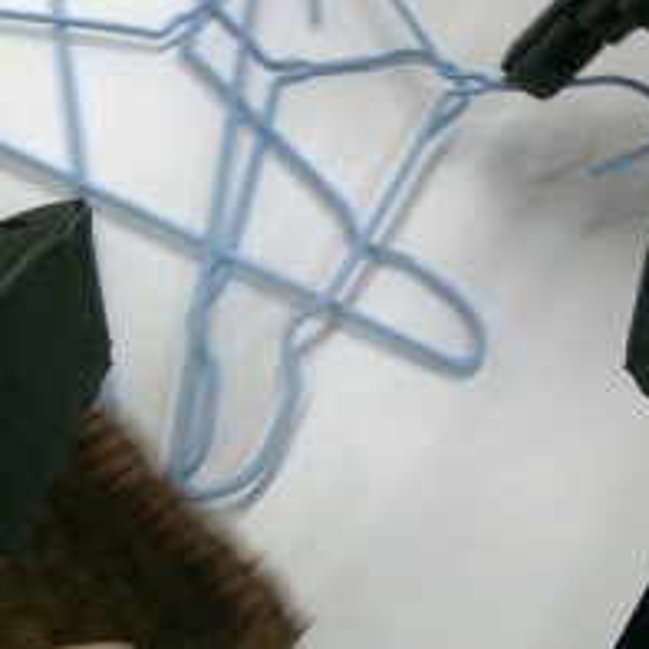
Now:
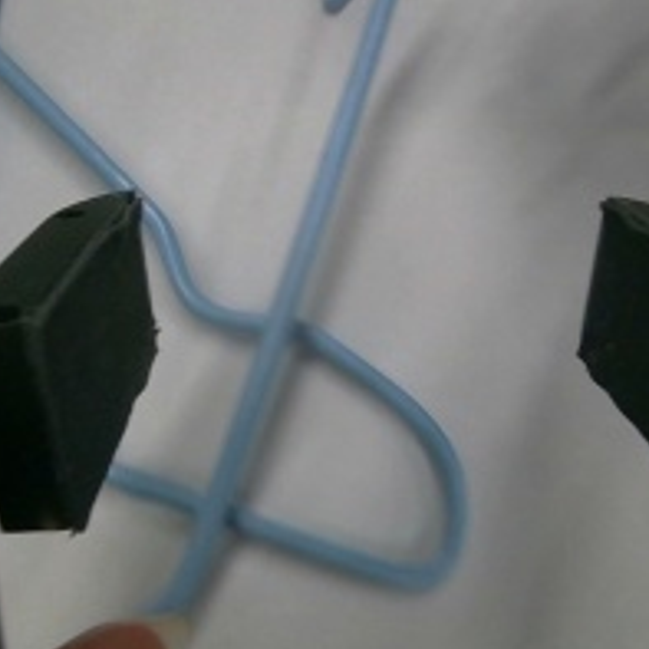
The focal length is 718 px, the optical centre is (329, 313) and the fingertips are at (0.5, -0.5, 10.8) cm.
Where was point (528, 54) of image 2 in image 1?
[505, 149]
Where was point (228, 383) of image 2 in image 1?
[337, 256]
